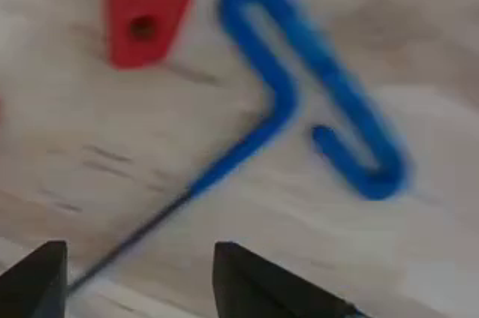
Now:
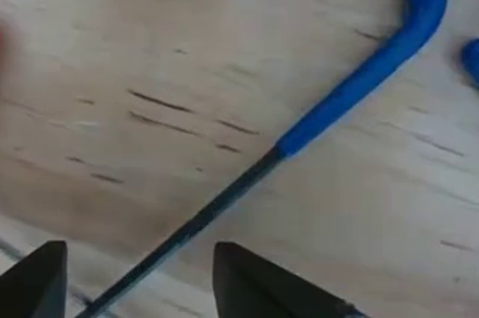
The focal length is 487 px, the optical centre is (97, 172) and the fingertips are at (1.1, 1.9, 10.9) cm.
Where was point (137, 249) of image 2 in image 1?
[87, 259]
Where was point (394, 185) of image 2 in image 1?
[269, 219]
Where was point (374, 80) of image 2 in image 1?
[255, 146]
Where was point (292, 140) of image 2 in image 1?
[200, 184]
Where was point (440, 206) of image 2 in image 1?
[302, 234]
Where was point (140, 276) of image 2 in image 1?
[89, 280]
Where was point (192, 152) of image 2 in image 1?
[130, 190]
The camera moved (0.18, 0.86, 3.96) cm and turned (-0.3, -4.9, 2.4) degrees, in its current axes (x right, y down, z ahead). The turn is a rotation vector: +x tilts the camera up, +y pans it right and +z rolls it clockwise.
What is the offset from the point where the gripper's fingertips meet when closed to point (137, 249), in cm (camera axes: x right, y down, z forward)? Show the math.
Same point in image 1: (87, 259)
Lens distortion: small
Corrected for the turn = (87, 259) rotated by (0.3, 4.9, -2.4) degrees = (132, 256)
Disparity in y = 256 - 249 = 7 px, too small to triangulate
Depth by eye ~ 11.7 cm
Right of the camera = (x - centre x) * depth / focal length = (137 - 97) * 11.7 / 487 = 1.0 cm
Down from the camera = (y - centre y) * depth / focal length = (249 - 172) * 11.7 / 487 = 1.8 cm
Offset = (right, down, depth) - fingertips = (1.0, 1.8, 11.7) - (1.1, 1.9, 10.9) = (-0.1, -0.1, 0.8) cm
If I closed now, would that point be between the fingertips? maybe
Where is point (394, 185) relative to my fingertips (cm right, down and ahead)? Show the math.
Same point in image 1: (269, 219)
Lens distortion: small
Corrected for the turn = (269, 219) rotated by (0.3, 4.9, -2.4) degrees = (319, 210)
Disparity in x = 319 - 394 = -75 px
Pixels from centre = 319 - 97 = 222 px
Depth = (focal length * move right - pixels from centre * move ahead) / disparity = (487 * 0.18 - 222 * 3.96) / (-75) = (87.66 - 879.12) / (-75) = -791.46 / (-75) = 10.6 cm
Right of the camera = (x - centre x) * depth / focal length = (394 - 97) * 10.6 / 487 = 6.5 cm
Down from the camera = (y - centre y) * depth / focal length = (185 - 172) * 10.6 / 487 = 0.3 cm
Offset = (right, down, depth) - fingertips = (6.5, 0.3, 10.6) - (1.1, 1.9, 10.9) = (5.4, -1.6, -0.3) cm
If I closed now, would that point be between the fingertips? no
